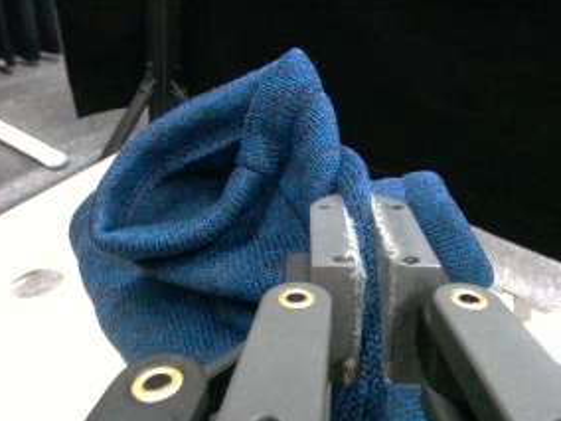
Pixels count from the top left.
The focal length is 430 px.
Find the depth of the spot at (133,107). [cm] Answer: 154.0 centimetres
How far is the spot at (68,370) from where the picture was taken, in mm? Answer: 339 millimetres
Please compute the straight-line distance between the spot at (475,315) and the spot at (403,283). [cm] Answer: 1.7 centimetres
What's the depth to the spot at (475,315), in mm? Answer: 69 millimetres
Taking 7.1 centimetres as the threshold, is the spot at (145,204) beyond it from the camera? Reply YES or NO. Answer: YES
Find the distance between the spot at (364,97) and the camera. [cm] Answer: 128.4 centimetres
